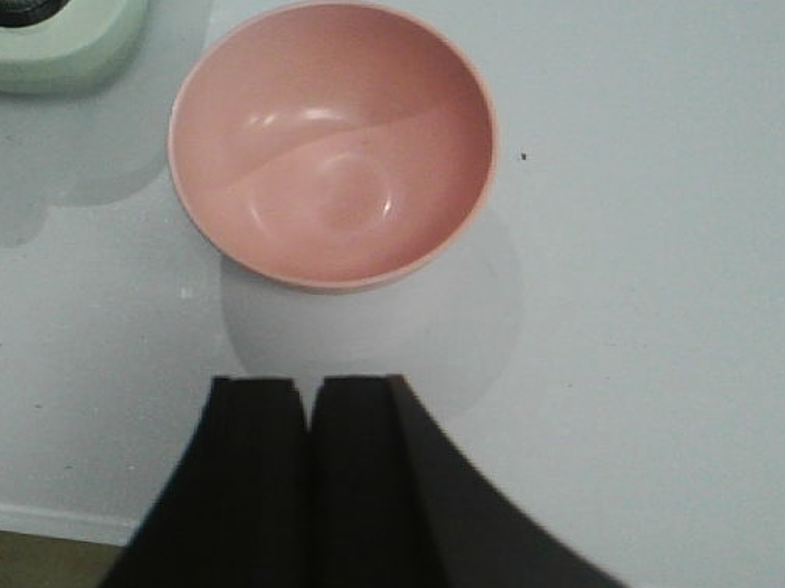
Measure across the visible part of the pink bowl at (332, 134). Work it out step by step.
True size ≈ 13.2 cm
Opposite edges: (169, 145), (495, 145)
Apparent size = 495 − 169 = 326 px
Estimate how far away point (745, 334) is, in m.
0.332
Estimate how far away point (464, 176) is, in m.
0.330
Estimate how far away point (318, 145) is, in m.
0.357
